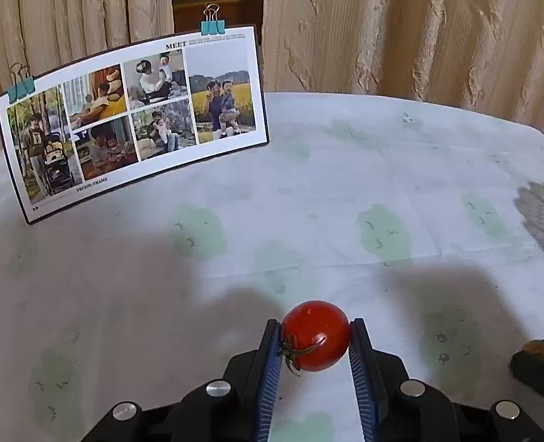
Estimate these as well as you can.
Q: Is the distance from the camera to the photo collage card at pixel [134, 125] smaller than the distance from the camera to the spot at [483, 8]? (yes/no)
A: Yes.
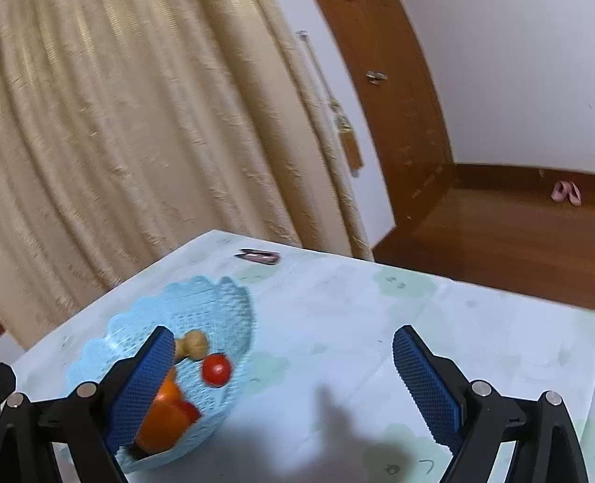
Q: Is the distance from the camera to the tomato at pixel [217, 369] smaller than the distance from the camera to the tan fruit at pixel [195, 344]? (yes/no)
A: Yes.
